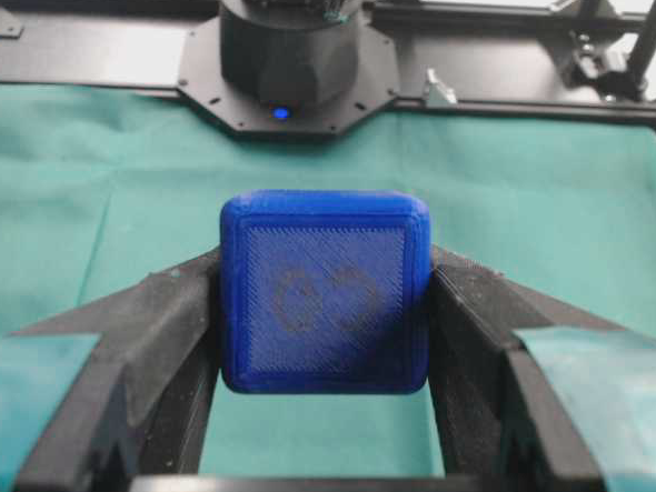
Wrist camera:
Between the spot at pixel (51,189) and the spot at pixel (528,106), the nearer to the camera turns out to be the spot at pixel (51,189).
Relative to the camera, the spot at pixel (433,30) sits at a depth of 0.743 metres.
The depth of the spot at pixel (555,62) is 0.720 metres.
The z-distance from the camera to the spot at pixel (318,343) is 0.144 metres.
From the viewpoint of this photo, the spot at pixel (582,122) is 0.650 metres away.
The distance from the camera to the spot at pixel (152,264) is 0.514 metres.
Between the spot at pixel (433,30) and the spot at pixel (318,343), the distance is 0.658 metres.
